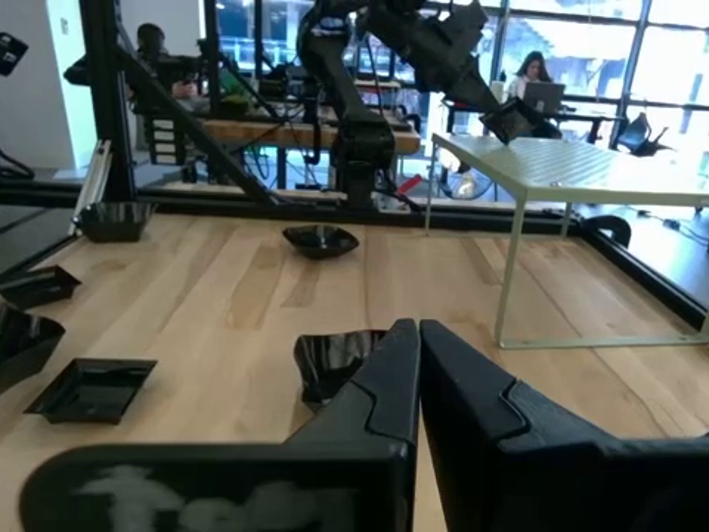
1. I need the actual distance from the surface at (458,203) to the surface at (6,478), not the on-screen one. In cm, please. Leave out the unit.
69.5
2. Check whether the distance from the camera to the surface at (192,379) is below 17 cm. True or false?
False.
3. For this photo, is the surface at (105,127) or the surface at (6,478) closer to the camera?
surface at (6,478)
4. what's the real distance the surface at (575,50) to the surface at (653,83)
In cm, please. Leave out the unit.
71.8
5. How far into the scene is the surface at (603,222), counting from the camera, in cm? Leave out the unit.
73.9
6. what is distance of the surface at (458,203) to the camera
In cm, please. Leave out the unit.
82.0
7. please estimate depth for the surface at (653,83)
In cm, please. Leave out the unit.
378.6
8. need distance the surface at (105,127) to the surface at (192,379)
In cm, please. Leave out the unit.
49.4
